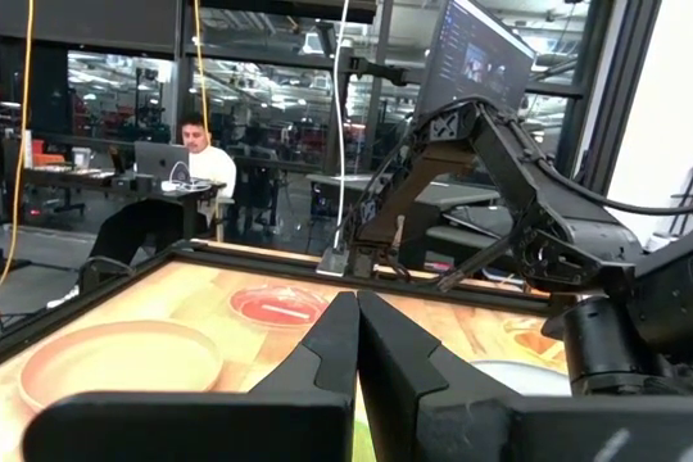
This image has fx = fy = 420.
Sideways and up-down adjustment to point the claw at the brown plate at [135, 354]? A rough figure will do. Tell me briefly. Roughly 22 centimeters to the left and 24 centimeters down.
